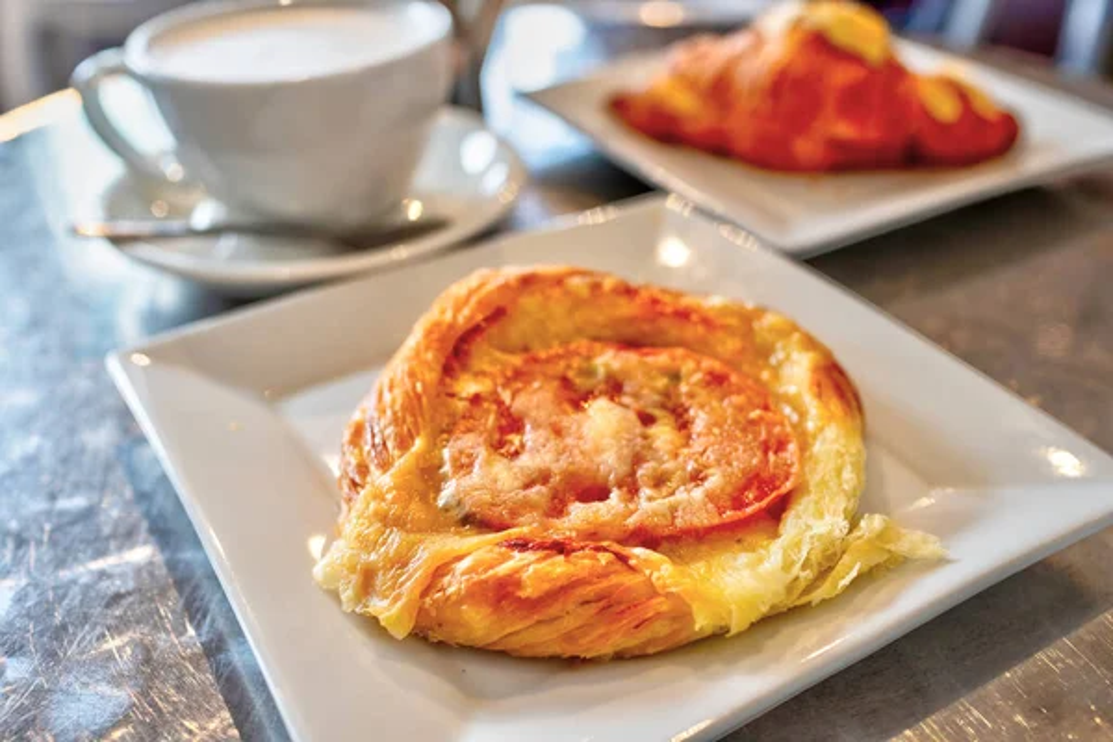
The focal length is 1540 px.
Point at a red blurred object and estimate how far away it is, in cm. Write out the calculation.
Location: (813, 108)
Edge pixels: (616, 97), (1017, 130)
Apparent span = √((1017 − 616)² + (130 − 97)²) = 402 px
Physical span ≈ 14.8 cm
Distance = focal length × physical span ÷ apparent span = 1540 × 14.8 ÷ 402 = 56.7 cm
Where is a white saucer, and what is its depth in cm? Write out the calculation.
Location: (288, 264)
Edge pixels: (125, 253), (525, 179)
Apparent span = √((525 − 125)² + (253 − 179)²) = 407 px
Physical span ≈ 13.4 cm
Distance = focal length × physical span ÷ apparent span = 1540 × 13.4 ÷ 407 = 50.7 cm
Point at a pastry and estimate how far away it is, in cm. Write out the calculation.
Location: (600, 473)
Edge pixels: (344, 479), (861, 462)
Apparent span = √((861 − 344)² + (479 − 462)²) = 517 px
Physical span ≈ 12.5 cm
Distance = focal length × physical span ÷ apparent span = 1540 × 12.5 ÷ 517 = 37.2 cm
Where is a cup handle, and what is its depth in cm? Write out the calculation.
Location: (108, 130)
Edge pixels: (82, 62), (160, 182)
Apparent span = √((160 − 82)² + (182 − 62)²) = 143 px
Physical span ≈ 4.7 cm
Distance = focal length × physical span ÷ apparent span = 1540 × 4.7 ÷ 143 = 50.6 cm
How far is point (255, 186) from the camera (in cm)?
48.5
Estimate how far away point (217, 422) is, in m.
0.402
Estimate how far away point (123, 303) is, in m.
0.496
